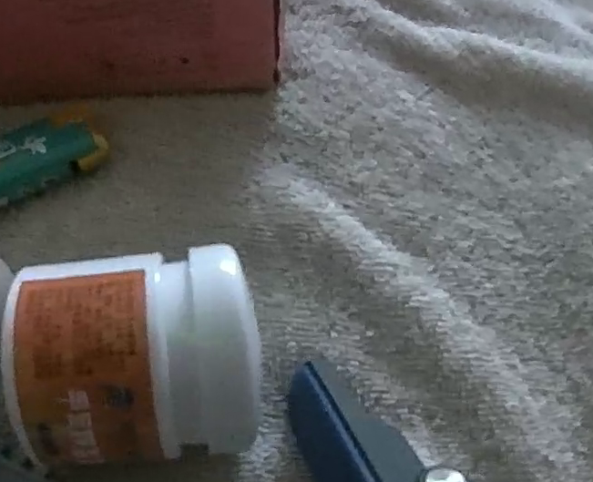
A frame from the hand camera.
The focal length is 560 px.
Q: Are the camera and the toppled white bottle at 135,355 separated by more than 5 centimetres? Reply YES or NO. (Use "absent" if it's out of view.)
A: YES
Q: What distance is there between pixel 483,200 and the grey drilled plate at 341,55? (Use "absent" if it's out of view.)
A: absent
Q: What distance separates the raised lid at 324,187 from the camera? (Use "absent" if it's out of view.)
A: absent
